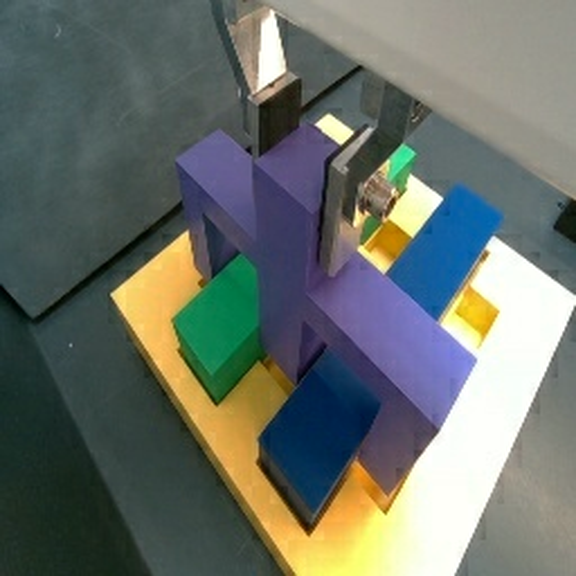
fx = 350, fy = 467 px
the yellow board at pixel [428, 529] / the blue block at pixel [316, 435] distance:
0.071 m
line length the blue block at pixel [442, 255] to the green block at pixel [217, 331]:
0.145 m
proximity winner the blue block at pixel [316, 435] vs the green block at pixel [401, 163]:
the blue block
